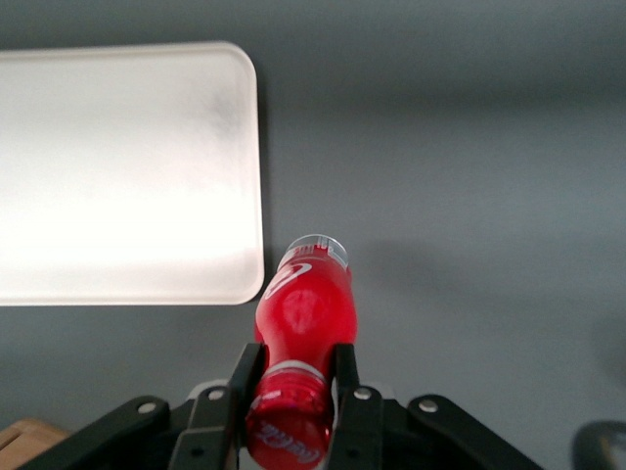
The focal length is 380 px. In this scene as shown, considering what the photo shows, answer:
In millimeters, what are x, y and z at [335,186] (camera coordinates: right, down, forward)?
(19, -54, 414)

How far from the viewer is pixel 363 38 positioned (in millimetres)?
393

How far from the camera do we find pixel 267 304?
0.558ft

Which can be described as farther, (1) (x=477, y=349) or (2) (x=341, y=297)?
(1) (x=477, y=349)

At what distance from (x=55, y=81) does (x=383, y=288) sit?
42.6cm

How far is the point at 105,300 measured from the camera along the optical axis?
0.436 metres

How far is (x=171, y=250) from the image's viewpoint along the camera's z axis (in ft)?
1.401

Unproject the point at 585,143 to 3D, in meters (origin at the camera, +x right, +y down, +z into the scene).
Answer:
(0.288, -0.099, 0.401)

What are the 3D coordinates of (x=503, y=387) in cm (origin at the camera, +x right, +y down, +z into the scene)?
(21.8, 17.8, 43.9)

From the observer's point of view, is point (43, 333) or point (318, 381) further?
point (43, 333)

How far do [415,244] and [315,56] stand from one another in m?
0.229

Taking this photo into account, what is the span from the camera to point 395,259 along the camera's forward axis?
42.2 cm

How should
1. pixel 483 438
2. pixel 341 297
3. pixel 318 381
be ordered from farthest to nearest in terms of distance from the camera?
pixel 341 297, pixel 318 381, pixel 483 438

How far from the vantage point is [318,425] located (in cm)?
11.4

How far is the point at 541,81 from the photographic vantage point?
1.292 ft

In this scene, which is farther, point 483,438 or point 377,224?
point 377,224

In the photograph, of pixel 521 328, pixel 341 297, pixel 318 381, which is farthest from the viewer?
pixel 521 328

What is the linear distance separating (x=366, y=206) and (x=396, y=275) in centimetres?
8.6

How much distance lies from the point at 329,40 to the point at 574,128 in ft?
0.912

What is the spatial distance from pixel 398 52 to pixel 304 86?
0.105 m

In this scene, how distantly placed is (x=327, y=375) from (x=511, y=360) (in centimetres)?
38.3

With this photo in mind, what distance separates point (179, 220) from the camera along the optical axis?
1.387ft

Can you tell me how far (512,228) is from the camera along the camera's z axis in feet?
1.359
